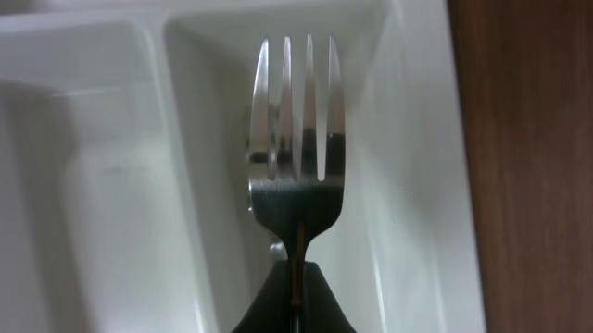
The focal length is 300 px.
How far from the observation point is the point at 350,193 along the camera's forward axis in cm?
17.6

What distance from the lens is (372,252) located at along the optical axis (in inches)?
7.05

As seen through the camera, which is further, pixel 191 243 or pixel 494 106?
pixel 494 106

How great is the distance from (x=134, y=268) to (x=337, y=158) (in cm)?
13.8

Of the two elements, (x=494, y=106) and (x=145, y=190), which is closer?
(x=145, y=190)

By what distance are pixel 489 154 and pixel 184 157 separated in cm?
18.1

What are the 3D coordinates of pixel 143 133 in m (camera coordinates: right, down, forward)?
(-0.081, -0.017, 0.161)

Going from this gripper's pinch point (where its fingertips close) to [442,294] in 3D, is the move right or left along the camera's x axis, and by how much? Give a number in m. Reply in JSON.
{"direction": "right", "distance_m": 0.069}

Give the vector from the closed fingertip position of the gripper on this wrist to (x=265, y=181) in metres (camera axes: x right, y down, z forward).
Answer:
(-0.008, -0.030, -0.006)

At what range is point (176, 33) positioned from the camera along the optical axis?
12.3cm

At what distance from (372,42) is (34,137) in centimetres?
17.6

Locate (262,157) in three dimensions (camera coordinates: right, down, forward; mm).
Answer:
(-9, -2, 91)

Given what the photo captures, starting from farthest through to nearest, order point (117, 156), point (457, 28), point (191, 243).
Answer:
1. point (457, 28)
2. point (117, 156)
3. point (191, 243)

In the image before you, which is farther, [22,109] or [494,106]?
[494,106]

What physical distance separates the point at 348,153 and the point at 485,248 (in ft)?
0.36

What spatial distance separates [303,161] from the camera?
0.09m

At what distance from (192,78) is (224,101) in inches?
0.93

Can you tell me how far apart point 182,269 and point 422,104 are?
0.15m

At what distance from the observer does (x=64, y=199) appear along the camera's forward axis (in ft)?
0.52

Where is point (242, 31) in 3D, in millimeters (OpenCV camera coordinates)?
(-23, -60, 133)

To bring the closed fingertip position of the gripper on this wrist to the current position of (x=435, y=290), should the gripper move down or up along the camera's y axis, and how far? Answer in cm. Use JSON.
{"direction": "down", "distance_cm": 2.3}

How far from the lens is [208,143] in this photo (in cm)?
14.7

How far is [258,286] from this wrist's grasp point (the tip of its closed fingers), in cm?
8.2

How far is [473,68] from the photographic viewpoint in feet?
0.61

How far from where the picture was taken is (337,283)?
0.18 meters

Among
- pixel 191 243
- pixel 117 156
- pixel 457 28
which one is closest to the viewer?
pixel 191 243

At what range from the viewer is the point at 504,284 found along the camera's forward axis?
0.19m
